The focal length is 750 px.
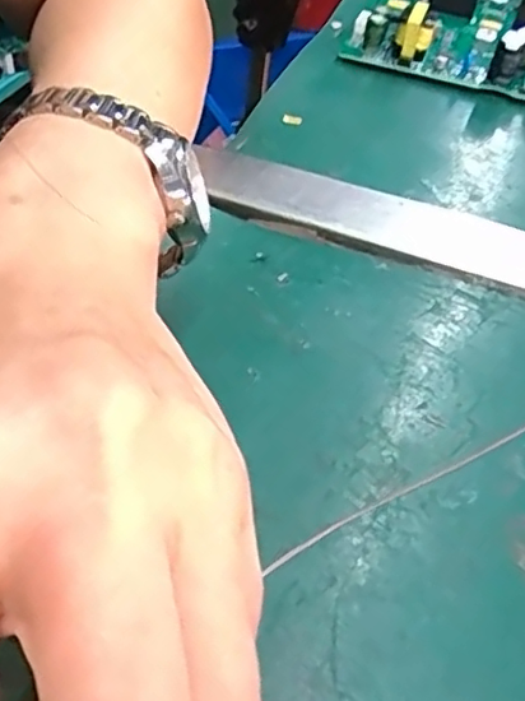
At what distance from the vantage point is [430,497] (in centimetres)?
21.5

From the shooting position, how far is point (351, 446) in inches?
8.85

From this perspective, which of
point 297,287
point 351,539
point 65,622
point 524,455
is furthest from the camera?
point 297,287

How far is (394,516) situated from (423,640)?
0.033 meters

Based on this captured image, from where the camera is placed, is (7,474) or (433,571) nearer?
(7,474)

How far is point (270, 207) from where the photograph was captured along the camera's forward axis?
29.1cm

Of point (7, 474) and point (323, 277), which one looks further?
point (323, 277)

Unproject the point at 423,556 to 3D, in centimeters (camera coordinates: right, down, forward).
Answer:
(4.3, 5.5, 20.5)

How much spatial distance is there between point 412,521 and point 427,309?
87 millimetres

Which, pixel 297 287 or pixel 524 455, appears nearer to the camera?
pixel 524 455

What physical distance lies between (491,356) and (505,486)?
0.167 feet

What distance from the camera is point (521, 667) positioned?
188 millimetres

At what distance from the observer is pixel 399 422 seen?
232 millimetres

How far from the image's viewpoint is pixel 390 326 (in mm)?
263

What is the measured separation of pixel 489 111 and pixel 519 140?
0.84 inches

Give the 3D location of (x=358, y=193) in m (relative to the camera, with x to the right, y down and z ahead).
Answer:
(0.039, -0.064, 0.300)

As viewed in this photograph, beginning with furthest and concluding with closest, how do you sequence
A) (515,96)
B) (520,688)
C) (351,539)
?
(515,96) → (351,539) → (520,688)

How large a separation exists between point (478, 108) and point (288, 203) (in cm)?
14.2

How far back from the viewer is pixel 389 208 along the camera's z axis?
0.980 ft

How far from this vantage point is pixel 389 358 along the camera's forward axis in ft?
0.828

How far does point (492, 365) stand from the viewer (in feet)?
0.833

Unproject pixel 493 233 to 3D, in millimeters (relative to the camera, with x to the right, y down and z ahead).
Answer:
(90, -46, 294)

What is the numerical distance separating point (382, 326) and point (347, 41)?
8.07 inches
